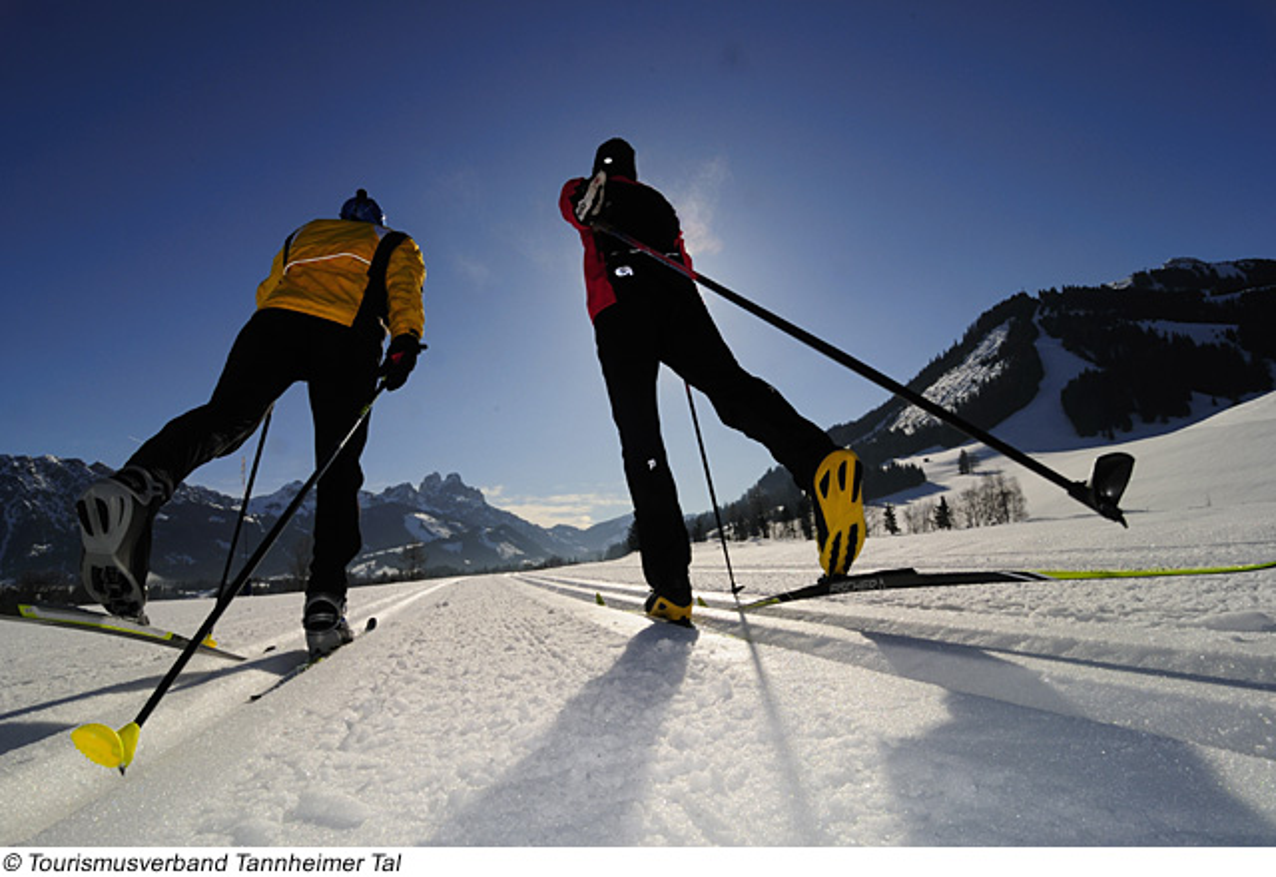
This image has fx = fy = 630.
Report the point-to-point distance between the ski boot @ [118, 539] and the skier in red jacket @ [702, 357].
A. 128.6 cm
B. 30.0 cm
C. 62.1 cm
A
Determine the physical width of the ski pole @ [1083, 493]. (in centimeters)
1.7 cm
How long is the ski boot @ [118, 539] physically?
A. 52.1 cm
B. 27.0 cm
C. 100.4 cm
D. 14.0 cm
B
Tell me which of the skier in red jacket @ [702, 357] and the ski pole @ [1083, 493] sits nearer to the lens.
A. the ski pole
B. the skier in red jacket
A
